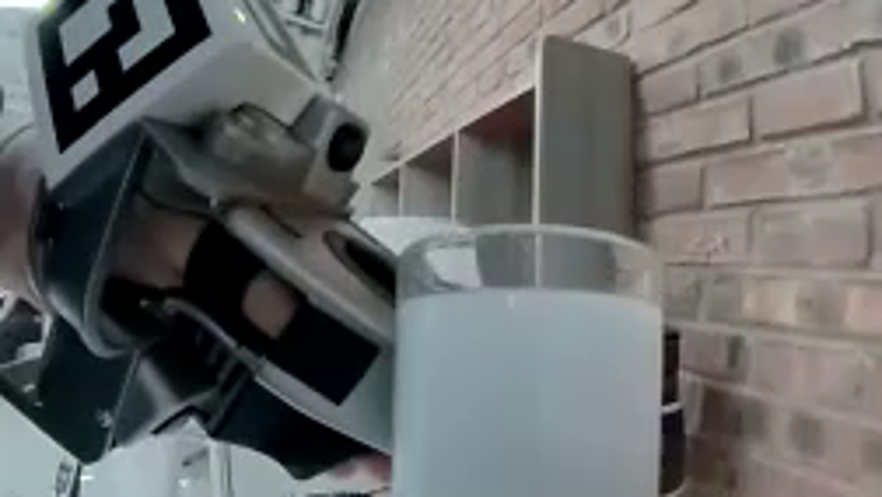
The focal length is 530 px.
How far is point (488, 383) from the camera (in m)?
0.085
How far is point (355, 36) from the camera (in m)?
3.111
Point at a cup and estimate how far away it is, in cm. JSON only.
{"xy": [530, 463], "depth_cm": 8.2}
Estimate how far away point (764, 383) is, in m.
0.463
